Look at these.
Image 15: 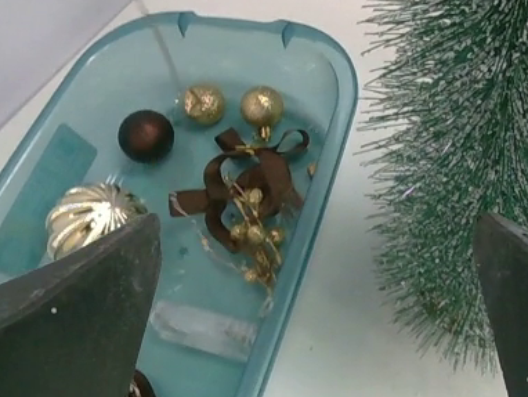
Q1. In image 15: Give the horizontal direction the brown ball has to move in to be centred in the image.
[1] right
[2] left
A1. [1]

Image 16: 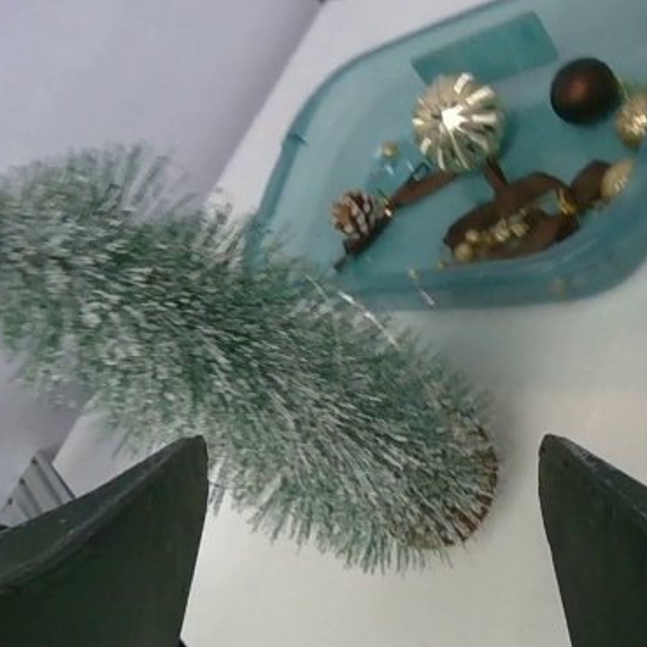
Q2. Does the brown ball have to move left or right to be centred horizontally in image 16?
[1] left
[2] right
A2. [1]

